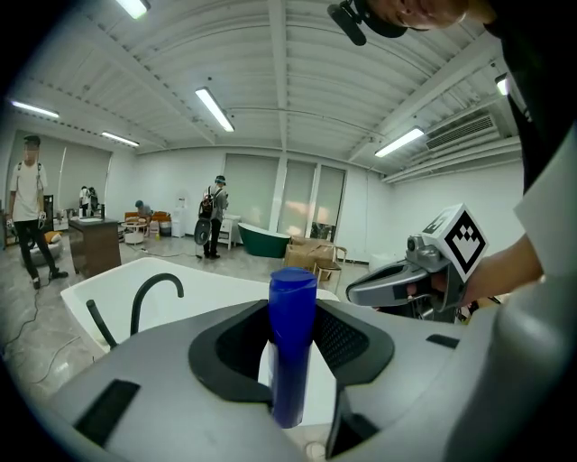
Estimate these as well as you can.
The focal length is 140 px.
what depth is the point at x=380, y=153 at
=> Estimated at 2.19 metres.
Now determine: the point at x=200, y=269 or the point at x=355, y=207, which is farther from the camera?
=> the point at x=355, y=207
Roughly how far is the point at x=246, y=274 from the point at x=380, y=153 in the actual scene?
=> It's about 3.40 metres.
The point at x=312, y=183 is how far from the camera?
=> That's 3.54 metres.
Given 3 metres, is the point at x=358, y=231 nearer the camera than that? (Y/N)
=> N
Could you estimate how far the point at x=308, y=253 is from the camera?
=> The depth is 2.26 metres.
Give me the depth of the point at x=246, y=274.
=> The depth is 2.15 metres.
